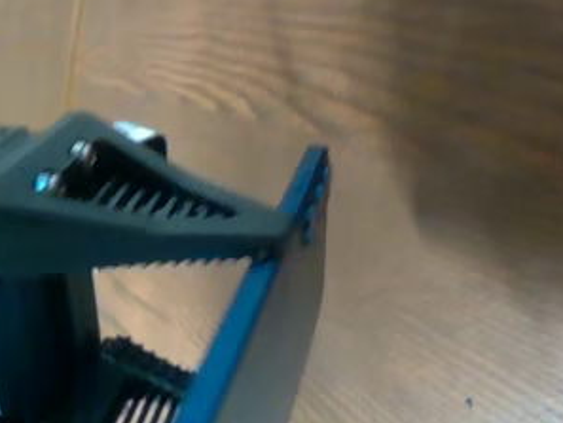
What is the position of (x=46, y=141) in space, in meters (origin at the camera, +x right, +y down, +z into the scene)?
(-0.065, -0.019, 0.173)

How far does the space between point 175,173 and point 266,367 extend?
63mm

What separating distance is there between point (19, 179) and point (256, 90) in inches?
11.34

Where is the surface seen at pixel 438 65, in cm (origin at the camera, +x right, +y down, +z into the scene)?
(7.4, -6.8, 29.1)

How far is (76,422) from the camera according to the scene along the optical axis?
208 mm

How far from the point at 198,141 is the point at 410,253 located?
254 mm

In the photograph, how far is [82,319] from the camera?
0.221 m

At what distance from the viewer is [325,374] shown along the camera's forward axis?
34.2cm

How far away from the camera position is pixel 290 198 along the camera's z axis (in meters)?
0.196

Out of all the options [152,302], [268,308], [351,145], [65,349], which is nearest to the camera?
[268,308]

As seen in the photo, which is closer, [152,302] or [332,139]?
[332,139]

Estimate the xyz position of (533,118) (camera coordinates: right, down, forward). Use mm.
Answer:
(100, -37, 245)

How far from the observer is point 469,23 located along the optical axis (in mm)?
277

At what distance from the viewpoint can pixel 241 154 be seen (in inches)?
17.30

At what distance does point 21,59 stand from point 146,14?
0.292 meters

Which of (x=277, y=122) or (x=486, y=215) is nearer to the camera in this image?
(x=486, y=215)

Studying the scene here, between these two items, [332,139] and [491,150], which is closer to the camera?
[491,150]

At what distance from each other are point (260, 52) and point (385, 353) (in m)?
0.229

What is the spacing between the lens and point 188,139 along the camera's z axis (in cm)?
51.5

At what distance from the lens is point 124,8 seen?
0.679 m

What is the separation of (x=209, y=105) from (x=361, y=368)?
257 mm

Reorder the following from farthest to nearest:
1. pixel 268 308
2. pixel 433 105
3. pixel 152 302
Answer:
pixel 152 302, pixel 433 105, pixel 268 308

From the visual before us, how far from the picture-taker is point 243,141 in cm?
43.8
